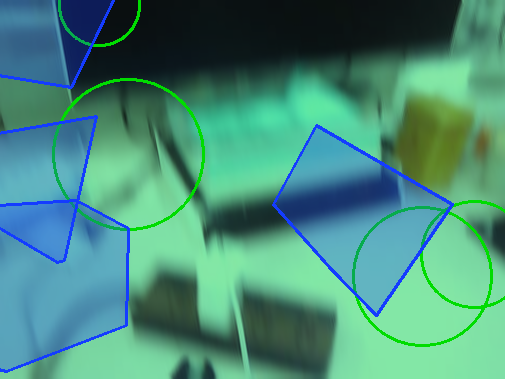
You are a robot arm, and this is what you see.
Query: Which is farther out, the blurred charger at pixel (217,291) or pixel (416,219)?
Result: That would be pixel (416,219).
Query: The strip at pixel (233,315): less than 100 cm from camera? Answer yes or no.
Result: Yes
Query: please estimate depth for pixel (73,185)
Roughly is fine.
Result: The camera is 66 cm from pixel (73,185).
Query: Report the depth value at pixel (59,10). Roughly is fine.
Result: Close to 46 cm.
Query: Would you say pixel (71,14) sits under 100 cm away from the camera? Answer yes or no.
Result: Yes
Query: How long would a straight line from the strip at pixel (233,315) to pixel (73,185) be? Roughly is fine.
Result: Somewhere around 33 cm.
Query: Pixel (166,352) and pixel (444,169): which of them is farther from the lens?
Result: I'd go with pixel (444,169).
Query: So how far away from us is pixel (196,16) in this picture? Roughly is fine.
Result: Around 52 cm.
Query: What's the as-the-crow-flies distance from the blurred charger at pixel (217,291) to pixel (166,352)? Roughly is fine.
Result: I get 10 cm.
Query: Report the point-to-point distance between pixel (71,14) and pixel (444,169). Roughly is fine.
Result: About 52 cm.
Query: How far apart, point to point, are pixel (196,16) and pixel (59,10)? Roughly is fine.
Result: I'd say 14 cm.
